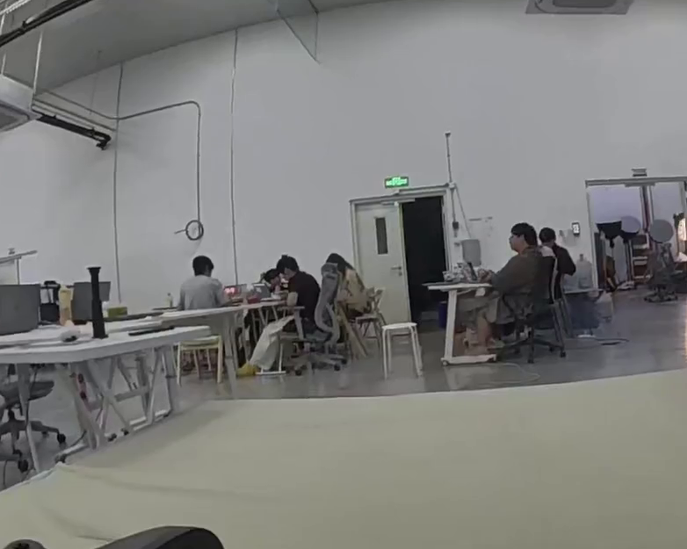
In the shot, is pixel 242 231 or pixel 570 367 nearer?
pixel 570 367

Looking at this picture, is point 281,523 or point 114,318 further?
point 114,318

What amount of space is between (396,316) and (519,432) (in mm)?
6444

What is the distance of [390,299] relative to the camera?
24.255ft

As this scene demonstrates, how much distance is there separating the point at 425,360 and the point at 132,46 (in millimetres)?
7565

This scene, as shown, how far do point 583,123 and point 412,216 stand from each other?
9.611 feet

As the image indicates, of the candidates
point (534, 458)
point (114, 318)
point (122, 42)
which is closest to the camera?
point (534, 458)

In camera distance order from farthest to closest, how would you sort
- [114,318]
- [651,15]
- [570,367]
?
1. [651,15]
2. [570,367]
3. [114,318]

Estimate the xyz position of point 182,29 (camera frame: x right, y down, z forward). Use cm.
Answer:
(-299.2, -405.3, 785.7)

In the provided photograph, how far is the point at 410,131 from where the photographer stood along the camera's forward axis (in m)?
7.261

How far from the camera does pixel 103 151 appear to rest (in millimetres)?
8743

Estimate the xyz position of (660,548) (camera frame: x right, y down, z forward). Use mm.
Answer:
(330, 315, 421)

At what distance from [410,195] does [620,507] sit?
6.878 meters

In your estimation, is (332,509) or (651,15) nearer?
(332,509)

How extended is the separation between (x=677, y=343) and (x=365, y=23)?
657.8 cm

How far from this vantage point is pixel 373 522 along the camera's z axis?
653 millimetres

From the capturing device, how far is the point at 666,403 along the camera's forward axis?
3.016ft

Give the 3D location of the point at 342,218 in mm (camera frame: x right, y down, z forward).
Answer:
(-35, -833, 7524)

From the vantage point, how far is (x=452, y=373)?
417.1cm

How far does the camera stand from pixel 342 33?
24.903 feet

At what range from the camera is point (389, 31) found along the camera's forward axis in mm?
7369

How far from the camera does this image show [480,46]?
697.6 cm

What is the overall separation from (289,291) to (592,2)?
13.205 ft
